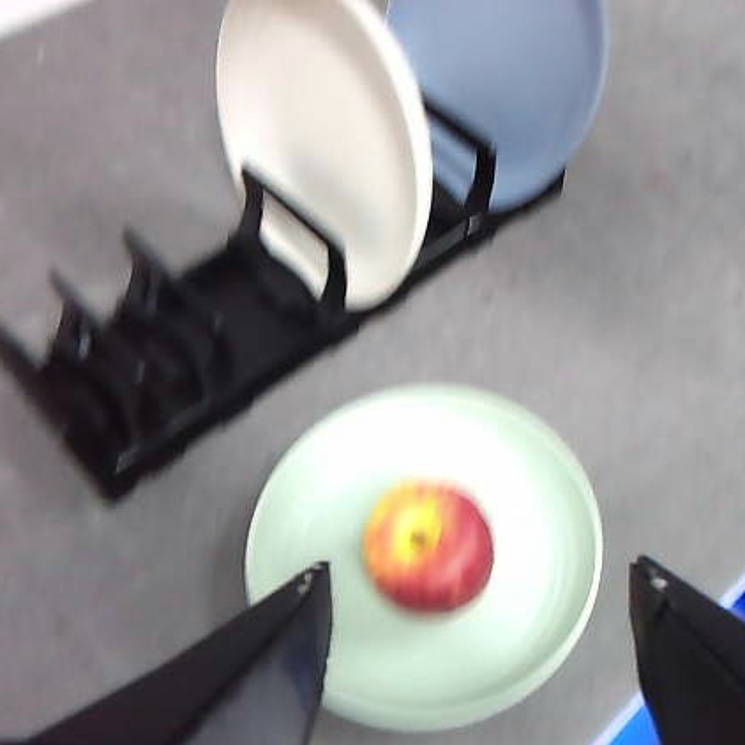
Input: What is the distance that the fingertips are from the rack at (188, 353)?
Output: roughly 0.440 metres
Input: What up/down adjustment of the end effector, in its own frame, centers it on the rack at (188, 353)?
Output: 0.068 metres down
